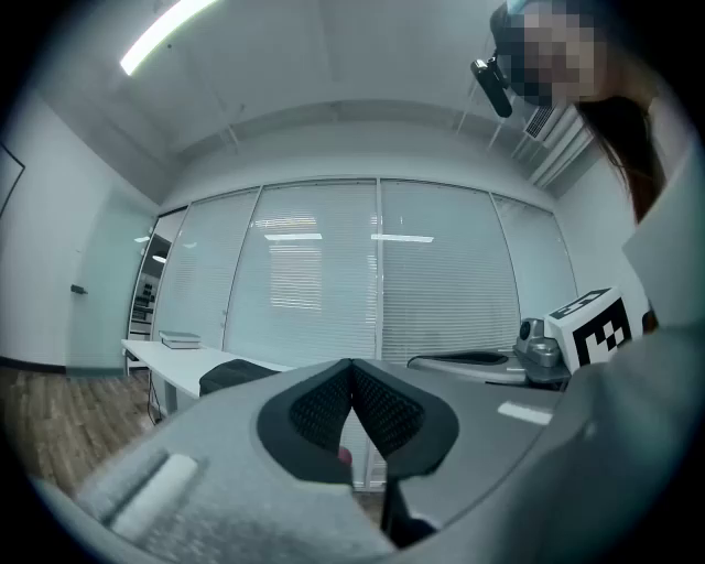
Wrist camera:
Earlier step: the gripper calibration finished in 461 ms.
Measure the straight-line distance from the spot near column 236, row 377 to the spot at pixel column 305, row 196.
1.40 metres
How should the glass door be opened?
Gently, by its handle.
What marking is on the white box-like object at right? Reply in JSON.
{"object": "white box-like object", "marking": "black and white square-grid marker"}
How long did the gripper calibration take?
The gripper calibration took 461 ms.
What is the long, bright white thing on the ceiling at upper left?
It is a ceiling light.
